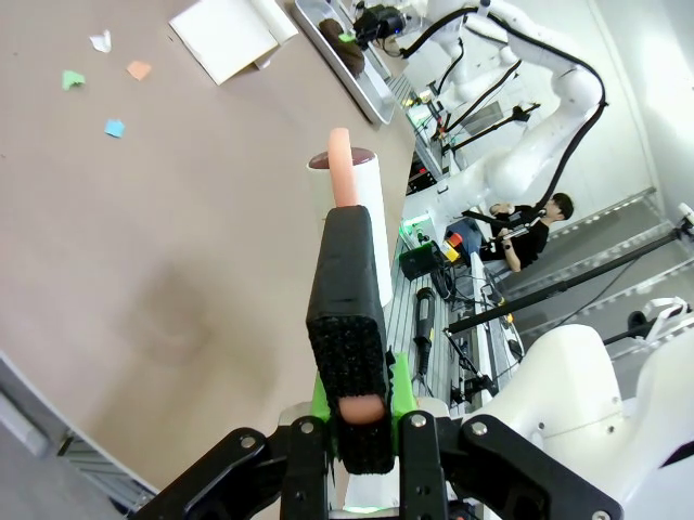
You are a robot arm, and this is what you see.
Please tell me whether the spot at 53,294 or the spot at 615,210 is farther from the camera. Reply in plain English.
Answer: The spot at 615,210 is further.
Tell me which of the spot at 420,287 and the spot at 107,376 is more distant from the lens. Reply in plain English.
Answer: My answer is the spot at 420,287.
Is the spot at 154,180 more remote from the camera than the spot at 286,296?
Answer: No
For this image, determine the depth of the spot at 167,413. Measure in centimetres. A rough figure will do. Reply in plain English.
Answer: 22 cm or so.
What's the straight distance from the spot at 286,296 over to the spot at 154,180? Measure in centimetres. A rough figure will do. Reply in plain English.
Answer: Straight line: 16 cm.
